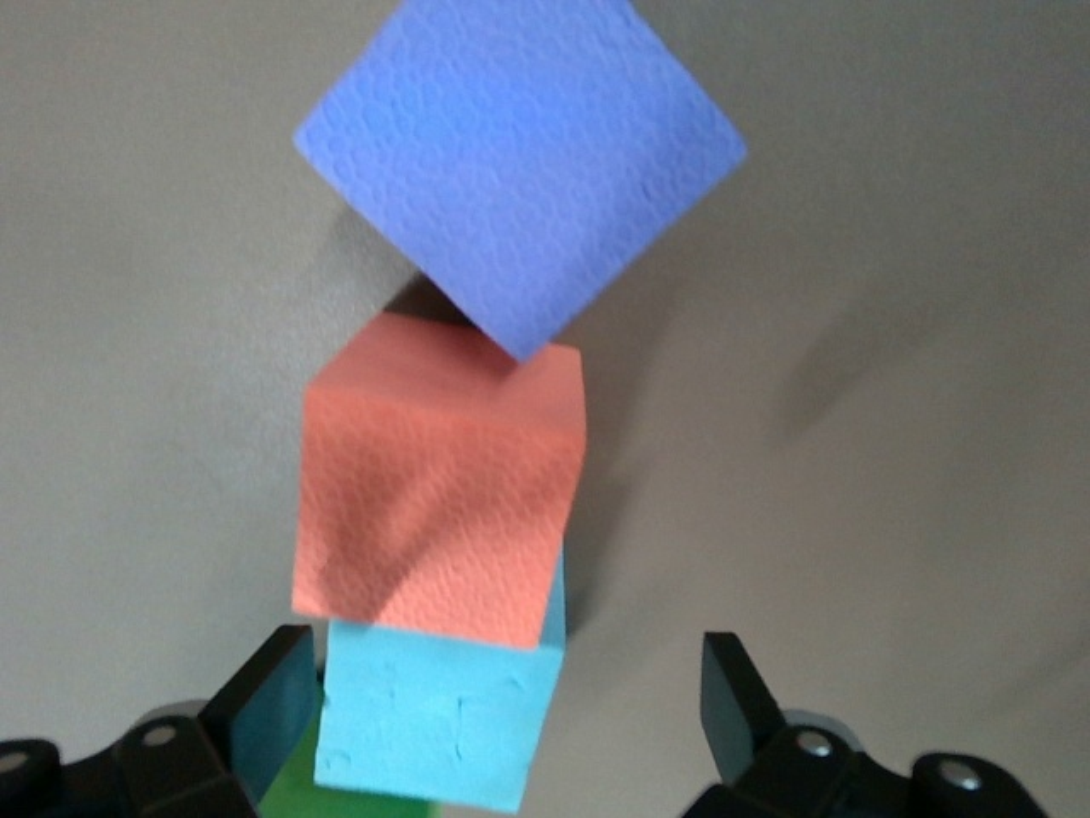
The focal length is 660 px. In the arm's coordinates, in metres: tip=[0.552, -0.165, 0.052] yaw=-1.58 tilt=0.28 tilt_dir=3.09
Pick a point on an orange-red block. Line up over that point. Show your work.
Orange-red block: pixel (441, 495)
Going straight down, the gripper lands at: (509, 661)
Gap right in the image ~ -0.012 m
Gap up in the image ~ 0.051 m
Image right, in the arm's axes = (cos(yaw), sin(yaw)) = (cos(-1.58), sin(-1.58)) = (-0.009, -1.000)
Image up, in the arm's axes = (-sin(yaw), cos(yaw)) = (1.000, -0.009)
Move = gap right * image right + gap up * image up = -0.012 * (-0.009, -1.000) + 0.051 * (1.000, -0.009) = (0.051, 0.012) m
Goal = tip + move = (0.552, -0.165) + (0.051, 0.012) = (0.603, -0.153) m
Distance to move = sqrt(0.051**2 + 0.012**2) = 0.052 m
Lined up to begin with (within 0.02 m)? 0.052 >= 0.02, so no
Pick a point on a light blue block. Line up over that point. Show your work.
Light blue block: pixel (441, 725)
Going straight down, the gripper lands at: (509, 661)
Gap right in the image ~ -0.019 m
Gap up in the image ~ -0.021 m
Image right, in the arm's axes = (cos(yaw), sin(yaw)) = (cos(-1.58), sin(-1.58)) = (-0.009, -1.000)
Image up, in the arm's axes = (-sin(yaw), cos(yaw)) = (1.000, -0.009)
Move = gap right * image right + gap up * image up = -0.019 * (-0.009, -1.000) + (-0.021) * (1.000, -0.009) = (-0.021, 0.019) m
Goal = tip + move = (0.552, -0.165) + (-0.021, 0.019) = (0.531, -0.146) m
Distance to move = sqrt((-0.021)**2 + 0.019**2) = 0.028 m
Lined up to begin with (within 0.02 m)? 0.028 >= 0.02, so no
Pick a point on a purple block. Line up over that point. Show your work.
Purple block: pixel (518, 155)
Going straight down, the gripper lands at: (509, 661)
Gap right in the image ~ 0.007 m
Gap up in the image ~ 0.118 m
Image right, in the arm's axes = (cos(yaw), sin(yaw)) = (cos(-1.58), sin(-1.58)) = (-0.009, -1.000)
Image up, in the arm's axes = (-sin(yaw), cos(yaw)) = (1.000, -0.009)
Move = gap right * image right + gap up * image up = 0.007 * (-0.009, -1.000) + 0.118 * (1.000, -0.009) = (0.118, -0.008) m
Goal = tip + move = (0.552, -0.165) + (0.118, -0.008) = (0.670, -0.173) m
Distance to move = sqrt(0.118**2 + (-0.008)**2) = 0.118 m
Lined up to begin with (within 0.02 m)? 0.118 >= 0.02, so no
